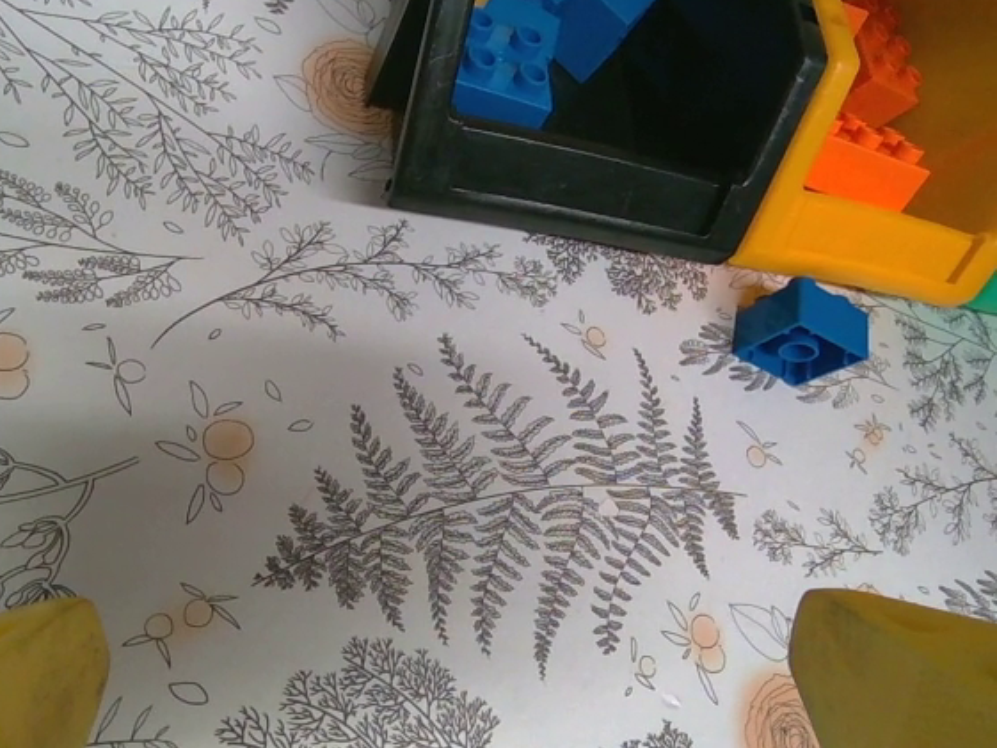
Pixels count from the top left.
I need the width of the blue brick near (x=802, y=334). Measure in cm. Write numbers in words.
four centimetres

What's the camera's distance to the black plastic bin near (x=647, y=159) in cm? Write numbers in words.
twenty-one centimetres

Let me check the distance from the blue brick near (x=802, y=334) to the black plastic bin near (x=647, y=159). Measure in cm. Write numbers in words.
nine centimetres

